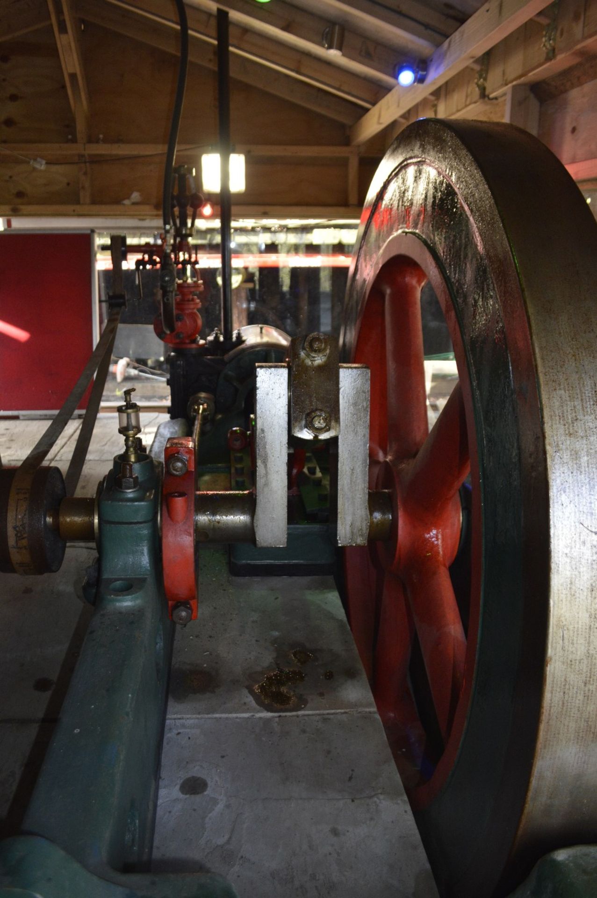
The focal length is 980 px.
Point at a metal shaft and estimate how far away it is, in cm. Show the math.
Location: (225, 168)
Opposite edges: (223, 9), (228, 337)
Apparent size = √((228 - 223)² + (337 - 9)²) = 328 px
Physical size ≈ 144.0 cm
Depth = focal length · physical size / apparent size = 980 · 144.0 / 328 = 430.2 cm
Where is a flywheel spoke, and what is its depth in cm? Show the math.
Location: (405, 360)
Opposite edges: (401, 259), (406, 457)
Apparent size = √((406 - 401)² + (457 - 259)²) = 198 px
Physical size ≈ 52.0 cm
Depth = focal length · physical size / apparent size = 980 · 52.0 / 198 = 257.4 cm
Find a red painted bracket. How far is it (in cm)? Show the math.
Location: (180, 526)
Opposite edges: (170, 616), (178, 437)
Apparent size = √((178 - 170)² + (616 - 437)²) = 179 px
Physical size ≈ 38.5 cm
Depth = focal length · physical size / apparent size = 980 · 38.5 / 179 = 210.8 cm
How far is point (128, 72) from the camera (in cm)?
594.1
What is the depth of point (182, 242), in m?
4.235
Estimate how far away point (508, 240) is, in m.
1.746
